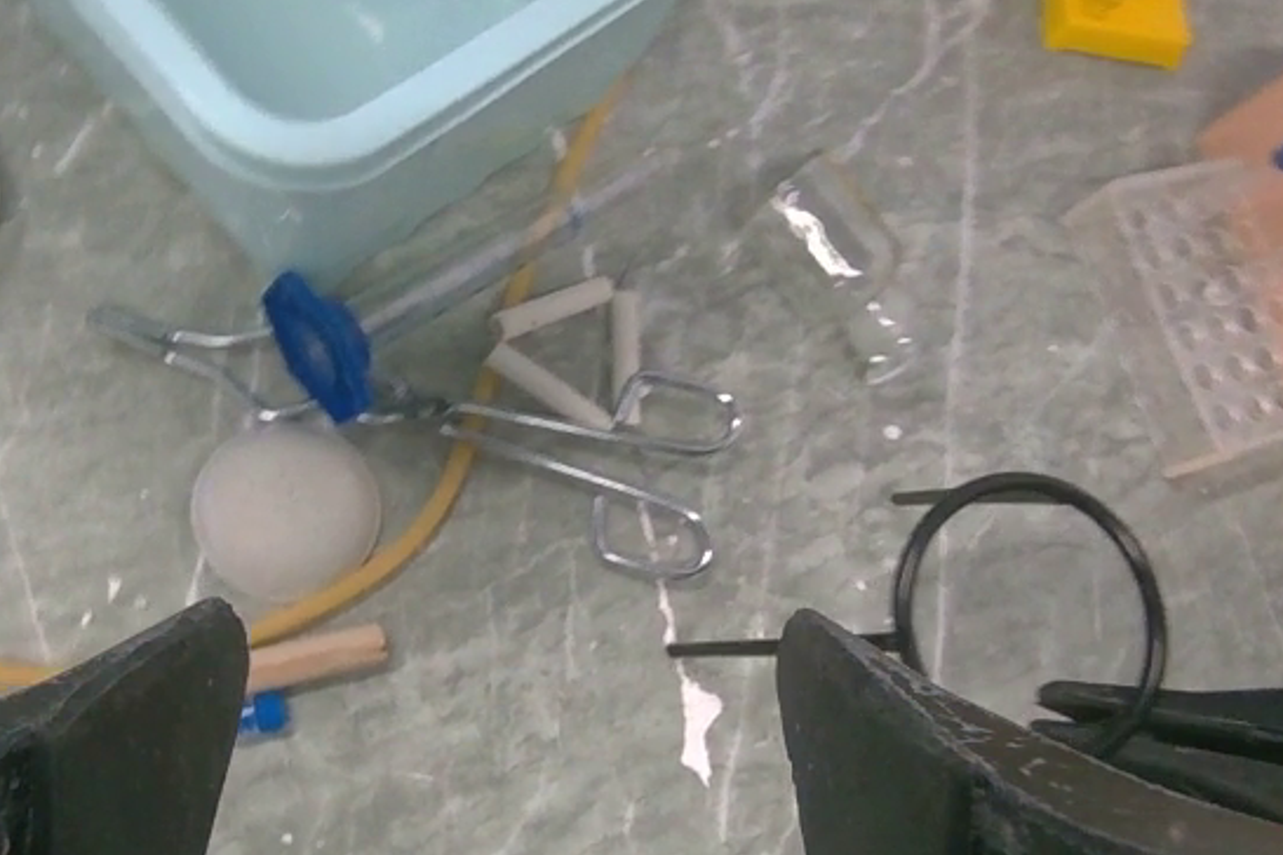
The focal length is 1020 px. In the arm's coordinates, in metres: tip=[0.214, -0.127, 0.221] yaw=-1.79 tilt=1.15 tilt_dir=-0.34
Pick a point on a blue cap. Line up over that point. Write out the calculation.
Blue cap: at (271, 719)
Going straight down, the gripper lands at: (369, 702)
Error right in the image ~ -0.033 m
Error up in the image ~ -0.007 m
Image right, in the arm's axes = (cos(yaw), sin(yaw)) = (cos(-1.79), sin(-1.79)) = (-0.217, -0.976)
Image up, in the arm's axes = (-sin(yaw), cos(yaw)) = (0.976, -0.217)
Move = error right * image right + error up * image up = -0.033 * (-0.217, -0.976) + (-0.007) * (0.976, -0.217) = (0.000, 0.034) m
New position = tip + move = (0.214, -0.127) + (0.000, 0.034) = (0.214, -0.093) m
Length of the move = sqrt(0.000**2 + 0.034**2) = 0.034 m
Lined up before moving (within 0.02 m)? 0.034 >= 0.02, so no
